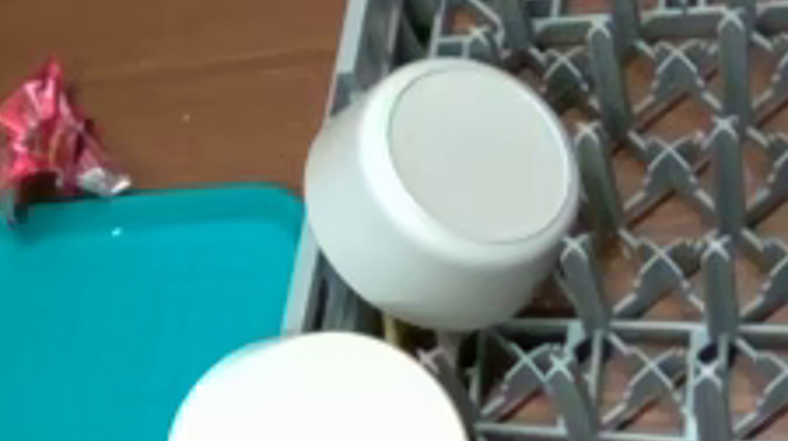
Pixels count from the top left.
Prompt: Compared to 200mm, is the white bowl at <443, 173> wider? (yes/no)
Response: No

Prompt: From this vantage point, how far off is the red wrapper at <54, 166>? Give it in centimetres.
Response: The red wrapper at <54, 166> sits about 65.7cm away.

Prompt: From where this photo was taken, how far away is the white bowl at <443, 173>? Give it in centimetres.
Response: Somewhere near 44.9cm.

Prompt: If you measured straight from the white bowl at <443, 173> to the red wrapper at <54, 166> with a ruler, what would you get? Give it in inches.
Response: Best guess: 11.1in.

